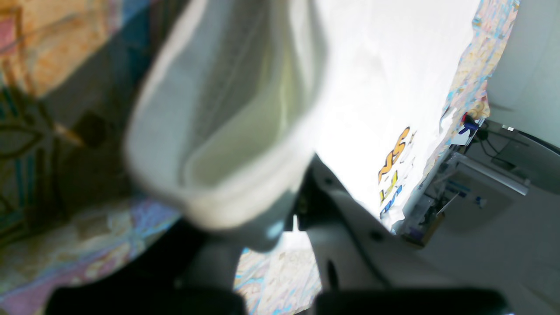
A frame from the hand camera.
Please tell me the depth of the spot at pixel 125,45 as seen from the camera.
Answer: Somewhere near 66mm.
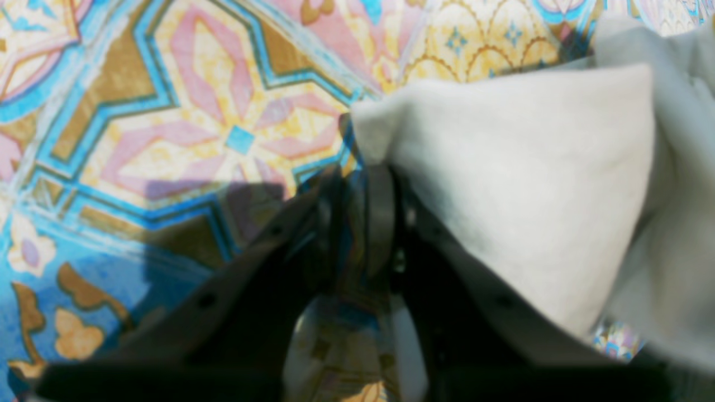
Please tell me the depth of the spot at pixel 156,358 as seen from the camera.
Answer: Somewhere near 48mm.
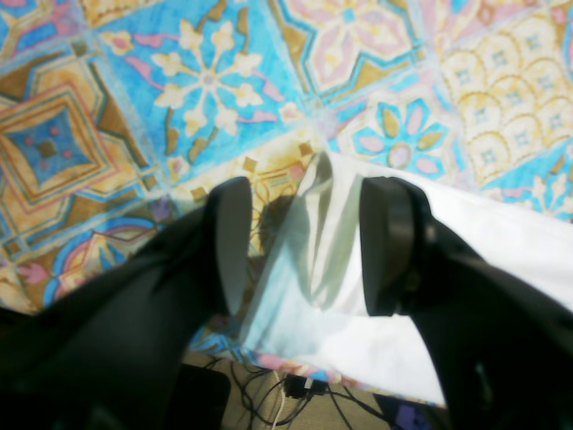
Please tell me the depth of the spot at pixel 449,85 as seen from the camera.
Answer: Somewhere near 198mm.
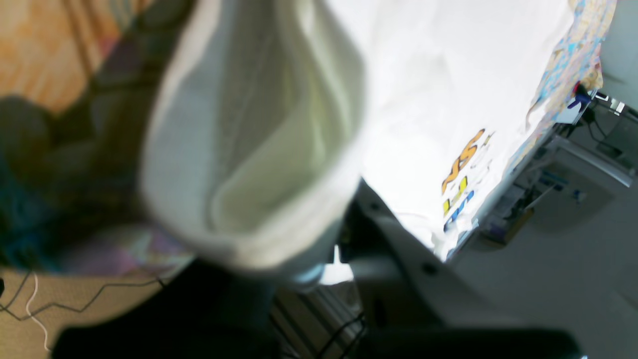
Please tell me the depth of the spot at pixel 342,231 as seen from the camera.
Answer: Somewhere near 98mm.
